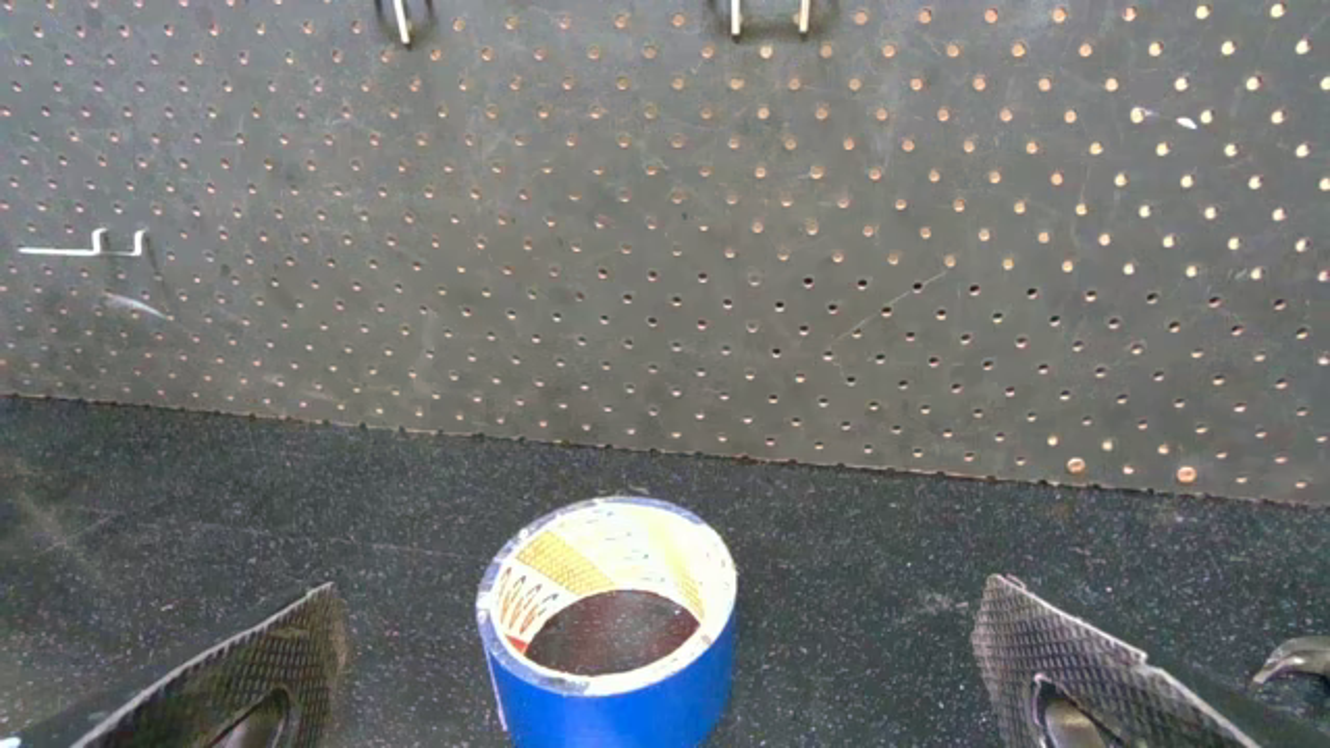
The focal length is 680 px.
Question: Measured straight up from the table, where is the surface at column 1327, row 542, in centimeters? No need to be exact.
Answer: around 0 centimetres

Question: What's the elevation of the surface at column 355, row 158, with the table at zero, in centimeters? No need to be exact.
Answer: around 16 centimetres

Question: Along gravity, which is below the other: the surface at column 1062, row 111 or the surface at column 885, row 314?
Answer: the surface at column 885, row 314

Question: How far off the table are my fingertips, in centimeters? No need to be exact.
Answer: around 15 centimetres

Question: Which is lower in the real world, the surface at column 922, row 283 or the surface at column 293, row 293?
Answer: the surface at column 293, row 293

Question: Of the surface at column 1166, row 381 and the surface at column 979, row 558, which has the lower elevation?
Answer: the surface at column 979, row 558

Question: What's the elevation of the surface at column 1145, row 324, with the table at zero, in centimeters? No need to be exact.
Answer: around 9 centimetres

